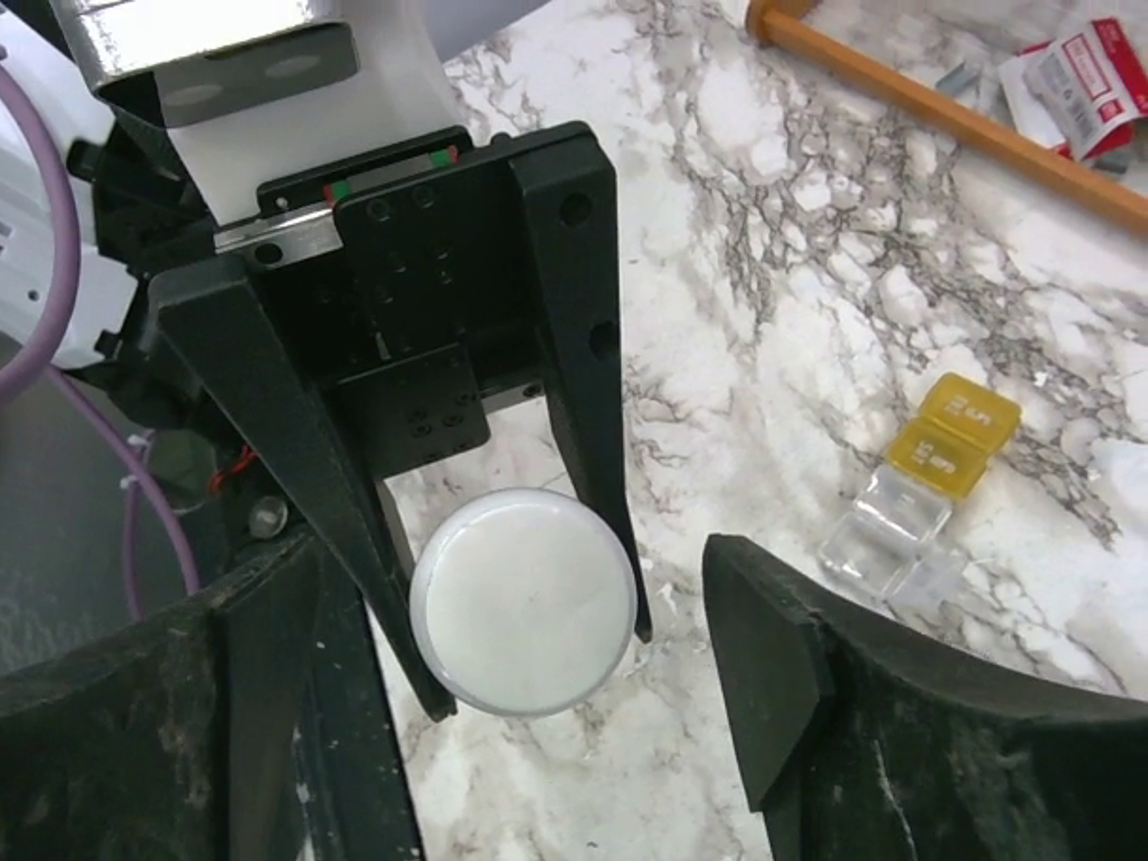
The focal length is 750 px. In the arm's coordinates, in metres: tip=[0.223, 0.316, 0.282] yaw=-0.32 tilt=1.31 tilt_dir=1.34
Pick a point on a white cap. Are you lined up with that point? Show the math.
White cap: pixel (522, 601)
Where the gripper would land if lowered vertically: (513, 547)
Gap right in the picture ≈ 0.004 m
Gap up in the picture ≈ -0.012 m
Picture right, in the arm's axes = (cos(yaw), sin(yaw)) = (cos(-0.32), sin(-0.32)) = (0.949, -0.315)
Picture up, in the arm's axes = (-sin(yaw), cos(yaw)) = (0.315, 0.949)
Move = gap right * picture right + gap up * picture up = 0.004 * (0.949, -0.315) + (-0.012) * (0.315, 0.949) = (0.000, -0.013) m
New position = tip + move = (0.223, 0.316) + (0.000, -0.013) = (0.223, 0.303) m
Distance to move = sqrt(0.000^2 + (-0.013)^2) = 0.013 m
Lined up (within 0.02 m)? 0.013 < 0.02, so yes
